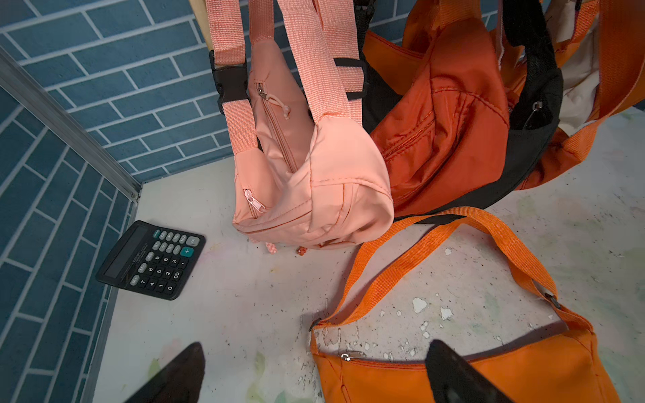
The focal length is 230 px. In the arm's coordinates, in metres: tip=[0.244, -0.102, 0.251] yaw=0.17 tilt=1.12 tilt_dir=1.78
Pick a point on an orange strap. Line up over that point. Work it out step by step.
Orange strap: at (529, 273)
Going straight down, the gripper lands at: (334, 379)
Error right in the picture: about 0.264 m
Error up in the picture: about 0.103 m
Picture right, in the arm's axes = (cos(yaw), sin(yaw)) = (cos(0.17), sin(0.17)) = (0.986, 0.169)
Picture up, in the arm's axes = (-sin(yaw), cos(yaw)) = (-0.169, 0.986)
Move = error right * picture right + error up * picture up = 0.264 * (0.986, 0.169) + 0.103 * (-0.169, 0.986) = (0.243, 0.146) m
Goal = tip + move = (0.244, -0.102) + (0.243, 0.146) = (0.487, 0.044) m
Length of the move = sqrt(0.243^2 + 0.146^2) = 0.283 m
Lined up to begin with (within 0.02 m)? 0.283 >= 0.02, so no
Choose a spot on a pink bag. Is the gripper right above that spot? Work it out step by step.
Pink bag: at (312, 185)
Going straight down, the gripper lands at: (334, 379)
Error right in the picture: about -0.004 m
Error up in the picture: about 0.111 m
Picture right, in the arm's axes = (cos(yaw), sin(yaw)) = (cos(0.17), sin(0.17)) = (0.986, 0.169)
Picture up, in the arm's axes = (-sin(yaw), cos(yaw)) = (-0.169, 0.986)
Move = error right * picture right + error up * picture up = -0.004 * (0.986, 0.169) + 0.111 * (-0.169, 0.986) = (-0.023, 0.109) m
Goal = tip + move = (0.244, -0.102) + (-0.023, 0.109) = (0.221, 0.007) m
Length of the move = sqrt((-0.023)^2 + 0.109^2) = 0.111 m
Lined up (within 0.02 m)? 0.111 >= 0.02, so no
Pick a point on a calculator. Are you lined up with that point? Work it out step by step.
Calculator: at (148, 265)
Going straight down, the gripper lands at: (334, 379)
Error right in the picture: about -0.322 m
Error up in the picture: about 0.163 m
Picture right, in the arm's axes = (cos(yaw), sin(yaw)) = (cos(0.17), sin(0.17)) = (0.986, 0.169)
Picture up, in the arm's axes = (-sin(yaw), cos(yaw)) = (-0.169, 0.986)
Move = error right * picture right + error up * picture up = -0.322 * (0.986, 0.169) + 0.163 * (-0.169, 0.986) = (-0.345, 0.106) m
Goal = tip + move = (0.244, -0.102) + (-0.345, 0.106) = (-0.101, 0.004) m
Length of the move = sqrt((-0.345)^2 + 0.106^2) = 0.361 m
Lined up (within 0.02 m)? 0.361 >= 0.02, so no
